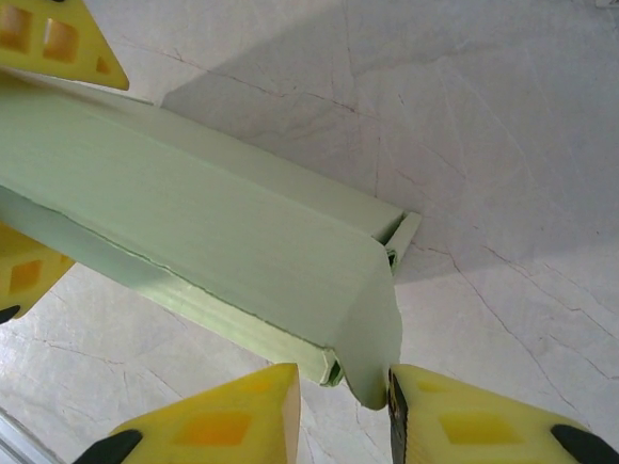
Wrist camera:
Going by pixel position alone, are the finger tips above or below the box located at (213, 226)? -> below
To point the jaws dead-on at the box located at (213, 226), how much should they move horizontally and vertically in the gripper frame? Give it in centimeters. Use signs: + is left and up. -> +2.6, +3.6
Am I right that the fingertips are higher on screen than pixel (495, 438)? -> yes
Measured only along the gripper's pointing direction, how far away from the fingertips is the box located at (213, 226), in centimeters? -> 0.8
